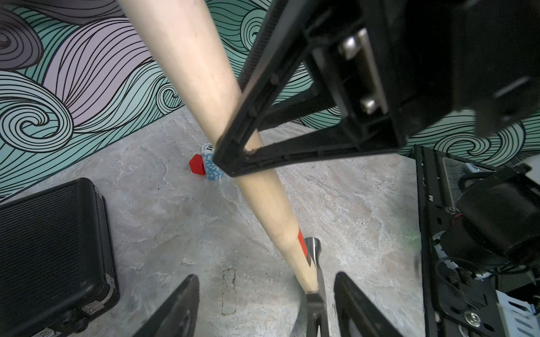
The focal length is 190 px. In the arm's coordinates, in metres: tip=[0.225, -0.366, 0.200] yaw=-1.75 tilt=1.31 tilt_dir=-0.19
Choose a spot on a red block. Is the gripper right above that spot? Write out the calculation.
Red block: pixel (195, 163)
Spot straight below the gripper: below the picture
Offset right in the picture ≈ -0.153 m
Offset up in the picture ≈ 0.283 m
Picture right, in the arm's axes = (cos(yaw), sin(yaw)) = (cos(-1.75), sin(-1.75)) = (-0.178, -0.984)
Picture up, in the arm's axes = (-sin(yaw), cos(yaw)) = (0.984, -0.178)
Move = offset right * picture right + offset up * picture up = -0.153 * (-0.178, -0.984) + 0.283 * (0.984, -0.178) = (0.306, 0.100) m
Target = tip + move = (0.225, -0.366) + (0.306, 0.100) = (0.531, -0.266) m
Distance to move = sqrt(0.306^2 + 0.100^2) = 0.322 m
Lined up (within 0.02 m)? 0.322 >= 0.02, so no
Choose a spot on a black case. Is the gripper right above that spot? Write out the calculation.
Black case: pixel (59, 283)
Spot straight below the gripper: below the picture
Offset right in the picture ≈ -0.236 m
Offset up in the picture ≈ 0.044 m
Picture right, in the arm's axes = (cos(yaw), sin(yaw)) = (cos(-1.75), sin(-1.75)) = (-0.178, -0.984)
Picture up, in the arm's axes = (-sin(yaw), cos(yaw)) = (0.984, -0.178)
Move = offset right * picture right + offset up * picture up = -0.236 * (-0.178, -0.984) + 0.044 * (0.984, -0.178) = (0.085, 0.224) m
Target = tip + move = (0.225, -0.366) + (0.085, 0.224) = (0.310, -0.142) m
Distance to move = sqrt(0.085^2 + 0.224^2) = 0.240 m
Lined up (within 0.02 m)? 0.240 >= 0.02, so no
